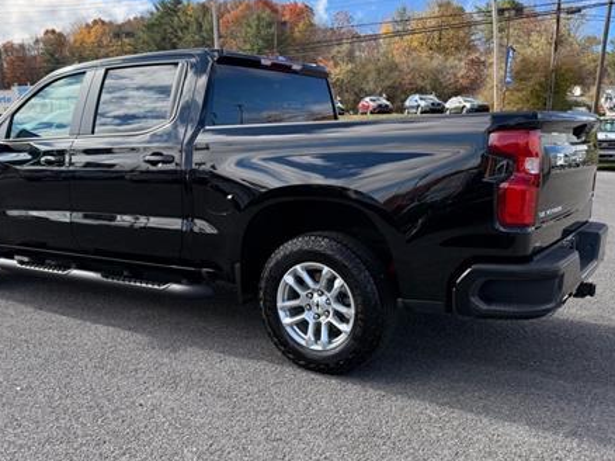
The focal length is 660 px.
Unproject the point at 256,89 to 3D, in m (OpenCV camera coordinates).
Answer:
(-0.36, -0.99, 4.60)

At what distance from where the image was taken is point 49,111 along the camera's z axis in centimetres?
500

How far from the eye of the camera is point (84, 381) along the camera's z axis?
373 centimetres

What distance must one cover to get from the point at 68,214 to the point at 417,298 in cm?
270

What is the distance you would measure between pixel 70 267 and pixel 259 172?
1952 millimetres

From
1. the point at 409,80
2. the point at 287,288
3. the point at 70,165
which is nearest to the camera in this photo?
the point at 287,288

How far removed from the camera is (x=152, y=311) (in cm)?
514

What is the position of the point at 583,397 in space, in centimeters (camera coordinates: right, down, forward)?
(147, 89, 362)

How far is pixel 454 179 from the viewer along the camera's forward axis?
3336mm

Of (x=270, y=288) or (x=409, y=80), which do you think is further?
(x=409, y=80)

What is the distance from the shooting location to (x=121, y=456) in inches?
114

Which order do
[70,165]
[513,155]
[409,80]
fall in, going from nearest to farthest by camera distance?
[513,155], [70,165], [409,80]

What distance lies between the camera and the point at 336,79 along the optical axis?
187 feet

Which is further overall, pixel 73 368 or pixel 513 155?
pixel 73 368

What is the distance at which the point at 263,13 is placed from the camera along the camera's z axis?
66.3m

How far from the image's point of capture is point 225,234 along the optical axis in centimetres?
407

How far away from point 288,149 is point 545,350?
2134mm

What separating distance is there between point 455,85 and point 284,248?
60.0 meters

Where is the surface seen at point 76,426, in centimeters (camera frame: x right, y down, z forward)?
(-114, 97, 318)

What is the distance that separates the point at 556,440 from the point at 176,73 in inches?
124

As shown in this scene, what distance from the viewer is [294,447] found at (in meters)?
3.01

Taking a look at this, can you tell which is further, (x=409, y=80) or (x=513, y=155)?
(x=409, y=80)

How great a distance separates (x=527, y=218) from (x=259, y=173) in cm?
149
